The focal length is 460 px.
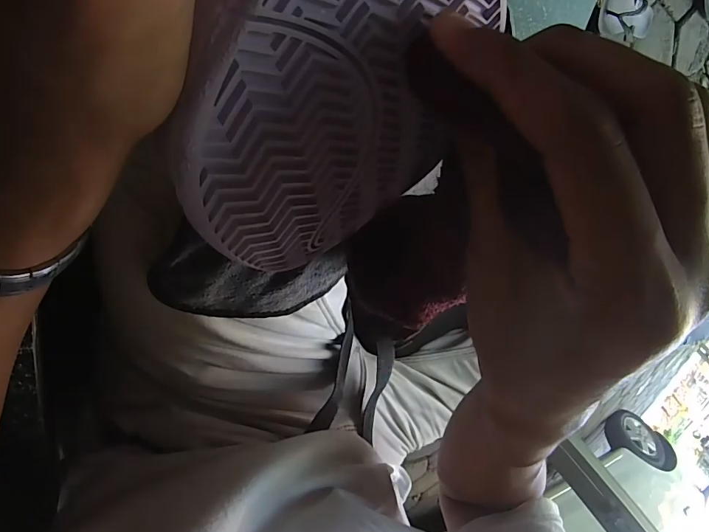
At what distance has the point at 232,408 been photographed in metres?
0.319

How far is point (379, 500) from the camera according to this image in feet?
1.061

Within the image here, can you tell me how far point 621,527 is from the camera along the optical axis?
103.3 cm

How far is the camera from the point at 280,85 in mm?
102

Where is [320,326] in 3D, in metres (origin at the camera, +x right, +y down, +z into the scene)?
(-0.024, 0.044, 0.329)

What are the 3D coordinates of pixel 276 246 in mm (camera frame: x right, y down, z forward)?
(-27, -7, 156)

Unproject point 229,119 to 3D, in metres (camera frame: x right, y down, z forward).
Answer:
(-0.029, -0.035, 0.101)

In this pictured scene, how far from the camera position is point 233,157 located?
11.0 cm

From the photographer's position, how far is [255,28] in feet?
0.279

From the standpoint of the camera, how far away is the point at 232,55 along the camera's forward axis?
0.087m

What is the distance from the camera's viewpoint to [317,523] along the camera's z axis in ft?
0.813

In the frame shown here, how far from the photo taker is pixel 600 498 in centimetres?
106.7
